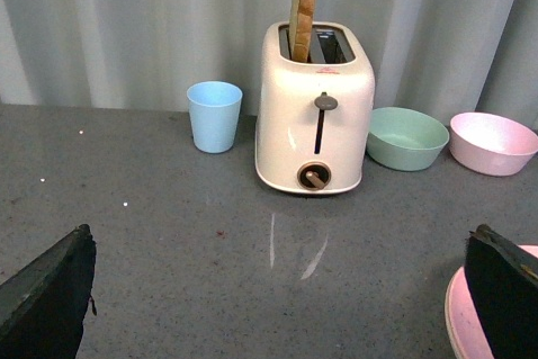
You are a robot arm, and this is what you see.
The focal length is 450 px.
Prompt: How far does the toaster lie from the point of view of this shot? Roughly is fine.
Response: roughly 467 millimeters

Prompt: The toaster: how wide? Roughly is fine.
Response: roughly 126 millimeters

